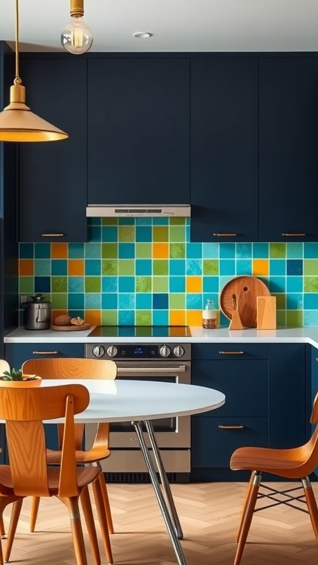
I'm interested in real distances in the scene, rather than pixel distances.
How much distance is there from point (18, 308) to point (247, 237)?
1599mm

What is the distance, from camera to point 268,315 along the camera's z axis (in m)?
4.98

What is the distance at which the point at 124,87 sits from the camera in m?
4.88

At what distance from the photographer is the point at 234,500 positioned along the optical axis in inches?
171

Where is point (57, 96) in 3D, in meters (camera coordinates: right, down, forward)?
(-0.64, -1.17, 4.87)

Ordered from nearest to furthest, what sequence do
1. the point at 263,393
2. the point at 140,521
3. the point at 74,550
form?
the point at 74,550 < the point at 140,521 < the point at 263,393

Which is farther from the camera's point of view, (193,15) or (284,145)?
(284,145)

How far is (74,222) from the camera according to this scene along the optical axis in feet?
16.1

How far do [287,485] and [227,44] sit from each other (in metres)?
2.67

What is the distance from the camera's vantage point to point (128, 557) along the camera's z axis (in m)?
3.44

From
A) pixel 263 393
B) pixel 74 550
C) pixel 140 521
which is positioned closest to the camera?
pixel 74 550

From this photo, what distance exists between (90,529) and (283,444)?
1.77m

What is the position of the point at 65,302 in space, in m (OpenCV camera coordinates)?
(-0.63, 0.13, 5.25)

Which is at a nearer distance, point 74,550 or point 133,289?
point 74,550

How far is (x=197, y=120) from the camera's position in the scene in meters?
4.89

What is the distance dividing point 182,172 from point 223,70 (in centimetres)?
69

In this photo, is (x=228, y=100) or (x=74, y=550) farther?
(x=228, y=100)

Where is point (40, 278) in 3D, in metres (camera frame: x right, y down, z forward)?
(-0.80, -0.03, 5.23)

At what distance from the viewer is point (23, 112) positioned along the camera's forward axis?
2.83m

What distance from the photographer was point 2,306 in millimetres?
4691

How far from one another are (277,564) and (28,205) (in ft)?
8.62

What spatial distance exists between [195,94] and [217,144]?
0.35m

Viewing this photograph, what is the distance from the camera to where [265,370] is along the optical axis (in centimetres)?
464
